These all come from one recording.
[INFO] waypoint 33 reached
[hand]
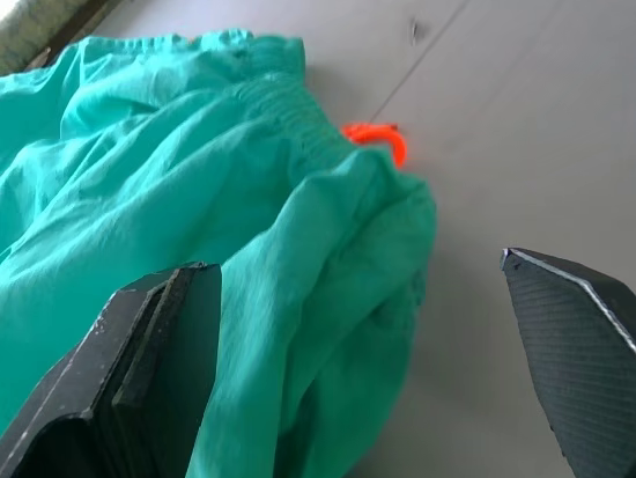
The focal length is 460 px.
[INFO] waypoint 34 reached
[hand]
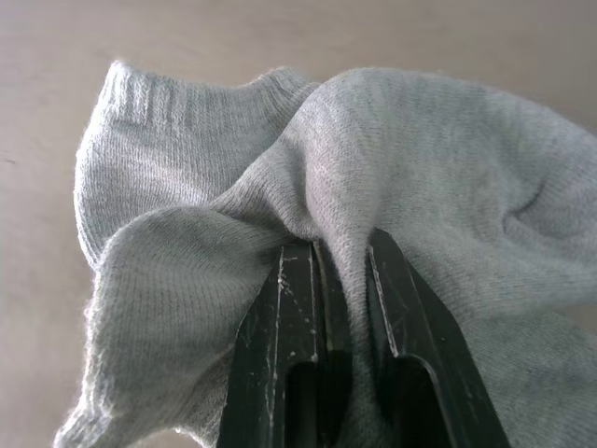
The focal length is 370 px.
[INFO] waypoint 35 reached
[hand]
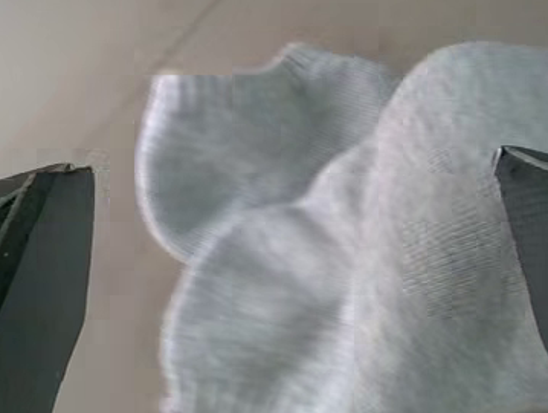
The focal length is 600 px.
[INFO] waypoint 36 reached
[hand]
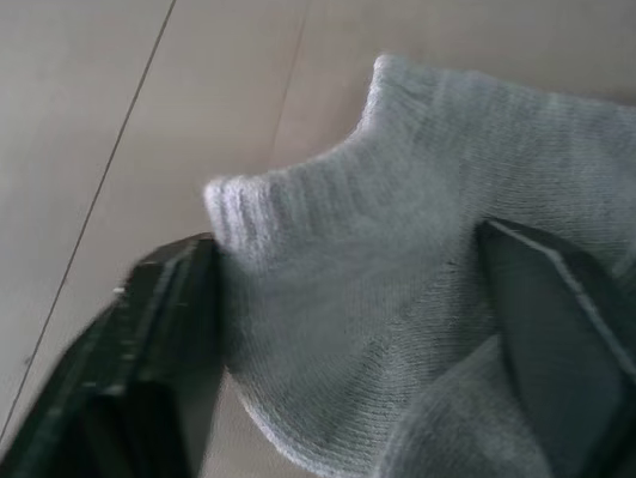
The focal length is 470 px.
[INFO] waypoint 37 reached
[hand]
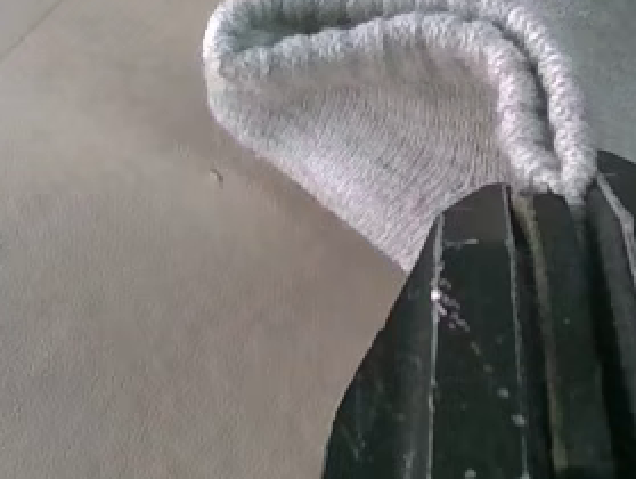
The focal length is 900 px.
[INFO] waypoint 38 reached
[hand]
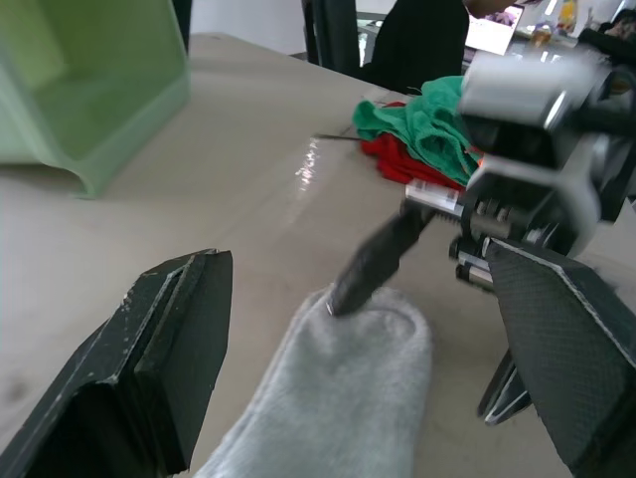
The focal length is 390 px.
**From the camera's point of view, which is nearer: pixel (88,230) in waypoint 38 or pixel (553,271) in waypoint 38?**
pixel (553,271) in waypoint 38

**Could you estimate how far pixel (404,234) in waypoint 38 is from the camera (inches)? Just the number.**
8.1

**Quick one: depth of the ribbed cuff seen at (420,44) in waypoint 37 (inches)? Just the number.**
4.0

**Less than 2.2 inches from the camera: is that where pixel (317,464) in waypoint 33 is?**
No.

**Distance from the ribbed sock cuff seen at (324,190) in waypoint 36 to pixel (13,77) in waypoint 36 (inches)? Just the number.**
4.3

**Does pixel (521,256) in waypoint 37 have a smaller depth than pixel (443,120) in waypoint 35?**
Yes.

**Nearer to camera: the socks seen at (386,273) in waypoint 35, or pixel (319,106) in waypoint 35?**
socks seen at (386,273) in waypoint 35

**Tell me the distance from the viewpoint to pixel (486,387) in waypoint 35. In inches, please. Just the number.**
4.5

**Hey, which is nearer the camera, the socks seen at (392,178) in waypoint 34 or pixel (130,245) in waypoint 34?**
pixel (130,245) in waypoint 34

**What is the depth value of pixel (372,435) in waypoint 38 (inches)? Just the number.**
7.4

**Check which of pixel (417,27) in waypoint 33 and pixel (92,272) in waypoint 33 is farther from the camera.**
pixel (417,27) in waypoint 33

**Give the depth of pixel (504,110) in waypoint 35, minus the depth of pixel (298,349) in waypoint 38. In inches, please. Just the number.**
-3.8

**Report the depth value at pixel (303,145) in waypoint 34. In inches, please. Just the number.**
3.7

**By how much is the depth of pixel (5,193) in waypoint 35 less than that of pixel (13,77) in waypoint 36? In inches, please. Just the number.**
2.2

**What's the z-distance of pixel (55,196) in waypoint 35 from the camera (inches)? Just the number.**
3.2

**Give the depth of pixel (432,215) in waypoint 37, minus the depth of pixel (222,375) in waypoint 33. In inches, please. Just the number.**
0.9

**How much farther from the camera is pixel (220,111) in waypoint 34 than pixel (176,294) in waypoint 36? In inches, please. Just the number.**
1.7

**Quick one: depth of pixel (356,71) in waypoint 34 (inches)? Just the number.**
4.2

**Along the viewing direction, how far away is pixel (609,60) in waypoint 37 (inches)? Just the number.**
5.5

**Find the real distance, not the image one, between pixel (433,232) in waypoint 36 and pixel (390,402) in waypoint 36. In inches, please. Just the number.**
1.4

